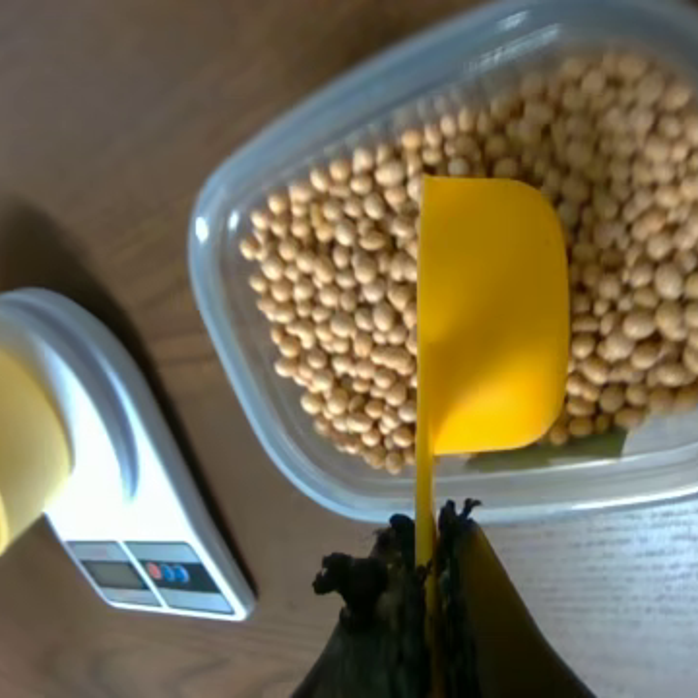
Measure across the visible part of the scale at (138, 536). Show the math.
Physical size ≈ 21.8 cm
Edge pixels: (15, 292), (179, 613)
Size in pixels = √((179 - 15)² + (613 - 292)²) = 360 px
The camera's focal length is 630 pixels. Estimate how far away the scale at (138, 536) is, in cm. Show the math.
Depth = focal length × physical size / size in pixels = 630 × 21.8 / 360 = 38.1 cm
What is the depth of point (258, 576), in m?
0.366
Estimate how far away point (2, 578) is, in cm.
57.0
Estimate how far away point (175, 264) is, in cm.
30.7
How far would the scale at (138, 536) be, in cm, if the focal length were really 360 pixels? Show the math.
Depth = focal length × physical size / size in pixels = 360 × 21.8 / 360 = 21.8 cm
